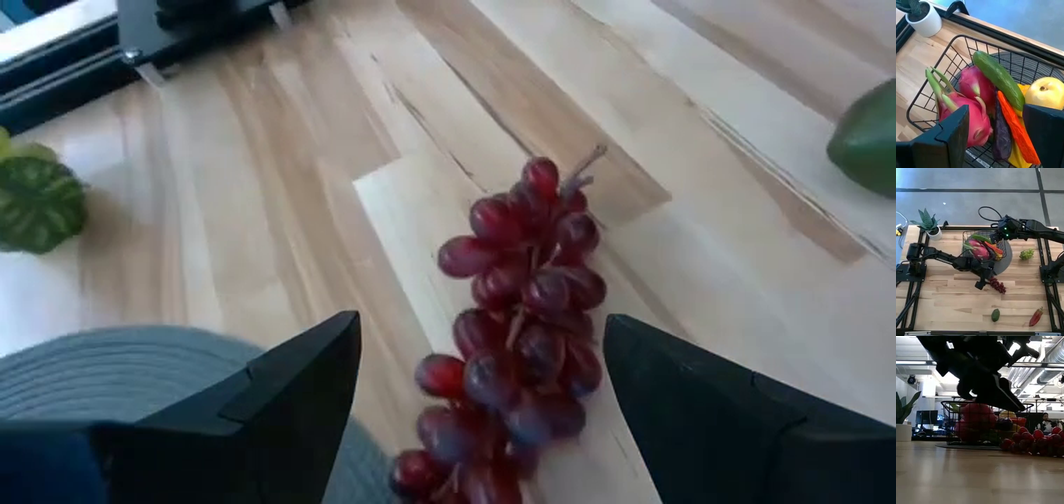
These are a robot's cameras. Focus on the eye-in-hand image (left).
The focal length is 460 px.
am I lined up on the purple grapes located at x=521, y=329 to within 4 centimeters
Yes
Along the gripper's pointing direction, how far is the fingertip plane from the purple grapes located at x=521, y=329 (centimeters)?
Around 4.3 centimeters
